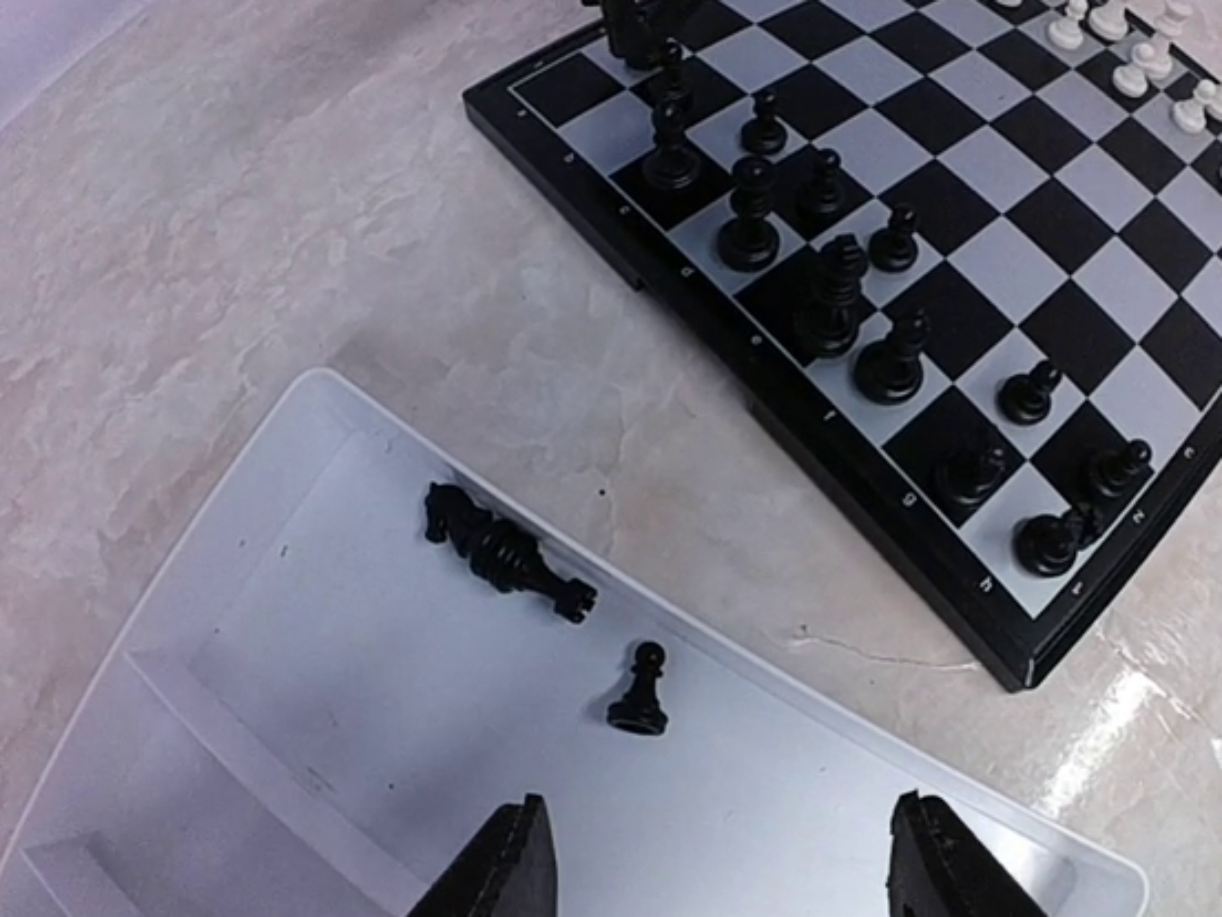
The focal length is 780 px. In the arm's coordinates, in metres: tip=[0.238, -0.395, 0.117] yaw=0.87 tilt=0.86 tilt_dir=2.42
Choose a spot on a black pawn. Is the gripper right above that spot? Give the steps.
Black pawn: at (636, 714)
Spot straight below the gripper: (708, 801)
Error right in the picture ≈ -0.019 m
Error up in the picture ≈ 0.024 m
Picture right, in the arm's axes = (cos(yaw), sin(yaw)) = (cos(0.87), sin(0.87)) = (0.645, 0.764)
Picture up, in the arm's axes = (-sin(yaw), cos(yaw)) = (-0.764, 0.645)
Move = error right × picture right + error up × picture up = -0.019 × (0.645, 0.764) + 0.024 × (-0.764, 0.645) = (-0.031, 0.001) m
New position = tip + move = (0.238, -0.395) + (-0.031, 0.001) = (0.207, -0.394) m
Distance to move = √((-0.031)² + 0.001²) = 0.031 m
Lined up (within 0.02 m)? 0.031 ≥ 0.02, so no
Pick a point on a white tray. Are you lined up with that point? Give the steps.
White tray: at (317, 703)
Spot straight below the gripper: (708, 801)
Error right in the picture ≈ -0.113 m
Error up in the picture ≈ 0.022 m
Picture right, in the arm's axes = (cos(yaw), sin(yaw)) = (cos(0.87), sin(0.87)) = (0.645, 0.764)
Picture up, in the arm's axes = (-sin(yaw), cos(yaw)) = (-0.764, 0.645)
Move = error right × picture right + error up × picture up = -0.113 × (0.645, 0.764) + 0.022 × (-0.764, 0.645) = (-0.090, -0.072) m
New position = tip + move = (0.238, -0.395) + (-0.090, -0.072) = (0.148, -0.467) m
Distance to move = √((-0.090)² + (-0.072)²) = 0.115 m
Lined up (within 0.02 m)? 0.115 ≥ 0.02, so no
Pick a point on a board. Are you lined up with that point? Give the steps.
Board: at (1090, 244)
Spot straight below the gripper: (708, 801)
Error right in the picture ≈ 0.134 m
Error up in the picture ≈ 0.170 m
Picture right, in the arm's axes = (cos(yaw), sin(yaw)) = (cos(0.87), sin(0.87)) = (0.645, 0.764)
Picture up, in the arm's axes = (-sin(yaw), cos(yaw)) = (-0.764, 0.645)
Move = error right × picture right + error up × picture up = 0.134 × (0.645, 0.764) + 0.170 × (-0.764, 0.645) = (-0.043, 0.212) m
New position = tip + move = (0.238, -0.395) + (-0.043, 0.212) = (0.195, -0.183) m
Distance to move = √((-0.043)² + 0.212²) = 0.216 m
Lined up (within 0.02 m)? 0.216 ≥ 0.02, so no
